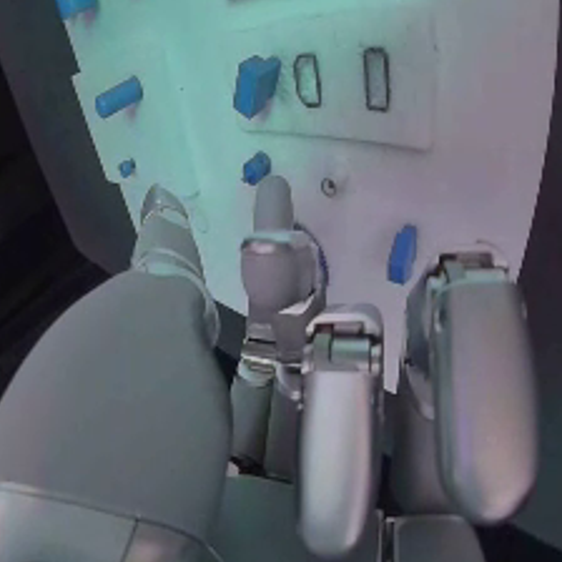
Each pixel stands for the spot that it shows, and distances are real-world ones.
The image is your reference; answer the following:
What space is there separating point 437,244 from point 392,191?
3.2 cm

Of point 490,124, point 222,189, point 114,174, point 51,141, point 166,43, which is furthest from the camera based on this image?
point 51,141

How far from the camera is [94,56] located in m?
0.253

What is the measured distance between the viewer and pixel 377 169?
0.571 ft

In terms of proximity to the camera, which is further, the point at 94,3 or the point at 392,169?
the point at 94,3

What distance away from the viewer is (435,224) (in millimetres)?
168

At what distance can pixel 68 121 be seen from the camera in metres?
0.354

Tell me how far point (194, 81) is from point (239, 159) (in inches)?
2.11

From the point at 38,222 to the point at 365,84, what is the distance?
1171mm

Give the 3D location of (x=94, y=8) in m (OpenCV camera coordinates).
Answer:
(-0.148, -0.188, 0.222)

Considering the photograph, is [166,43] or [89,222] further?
[89,222]

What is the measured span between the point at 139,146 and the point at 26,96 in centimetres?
32.8

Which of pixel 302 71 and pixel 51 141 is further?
pixel 51 141

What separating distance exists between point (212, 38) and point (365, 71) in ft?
0.322

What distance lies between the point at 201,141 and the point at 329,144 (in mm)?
103

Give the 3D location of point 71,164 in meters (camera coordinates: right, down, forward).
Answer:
(-0.290, -0.135, 0.407)

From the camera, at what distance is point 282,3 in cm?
15.2

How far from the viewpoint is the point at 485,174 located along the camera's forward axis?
140 millimetres

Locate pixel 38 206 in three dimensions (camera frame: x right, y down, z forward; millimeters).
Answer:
(-794, -202, 929)

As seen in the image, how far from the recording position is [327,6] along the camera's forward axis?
14.1 centimetres

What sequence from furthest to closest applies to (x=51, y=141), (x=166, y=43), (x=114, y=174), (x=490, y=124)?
(x=51, y=141) → (x=114, y=174) → (x=166, y=43) → (x=490, y=124)

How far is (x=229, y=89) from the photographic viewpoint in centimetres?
19.9

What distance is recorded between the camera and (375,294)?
21.3cm
